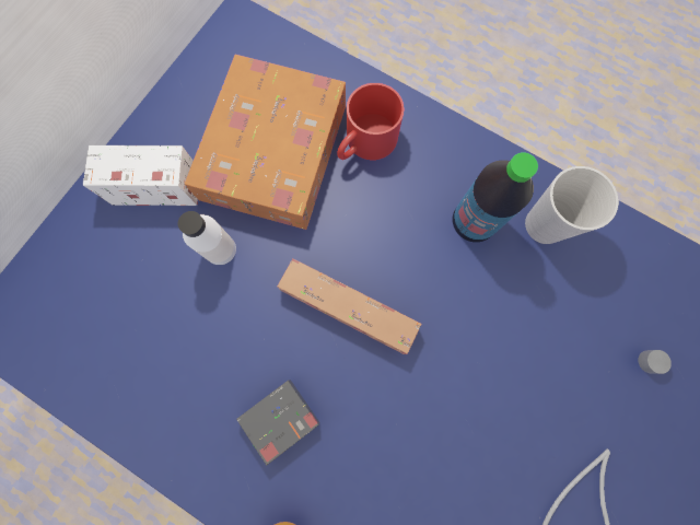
Question: What's the z-distance of the box located at column 139, row 175 from the camera, in inches? Roughly is fine. Reply in plain English.
Answer: In this image, the depth of the box located at column 139, row 175 is roughly 24 in.

Question: does the cap located at column 654, row 361 sit further than 20 in away from the lens
Answer: yes

Question: Check: the point at column 197, row 511 nearer than 10 in to camera?
Answer: no

